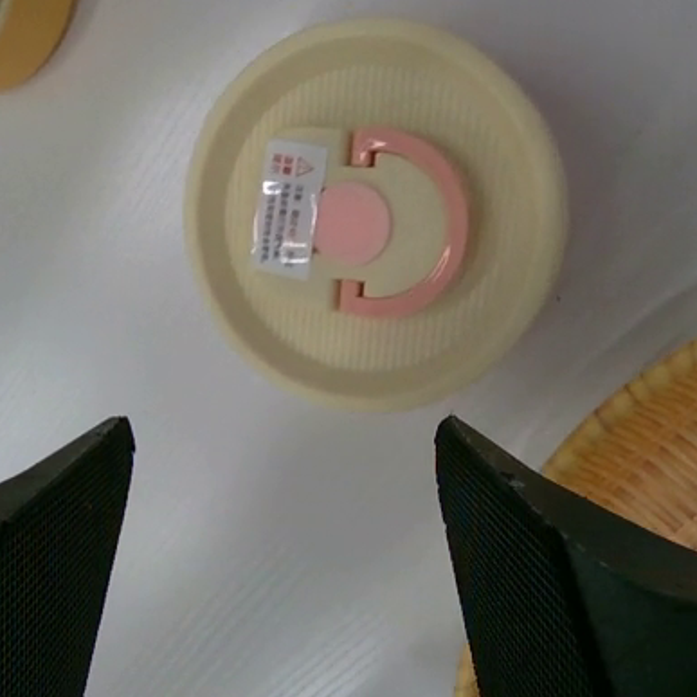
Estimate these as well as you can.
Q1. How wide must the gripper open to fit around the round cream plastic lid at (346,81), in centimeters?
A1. 11.1

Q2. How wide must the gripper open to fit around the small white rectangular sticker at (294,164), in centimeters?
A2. 1.8

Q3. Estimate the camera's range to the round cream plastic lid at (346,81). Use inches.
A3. 8.0

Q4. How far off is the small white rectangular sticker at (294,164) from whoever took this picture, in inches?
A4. 8.2

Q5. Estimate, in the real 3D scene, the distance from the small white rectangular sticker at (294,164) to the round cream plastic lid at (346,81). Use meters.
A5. 0.028

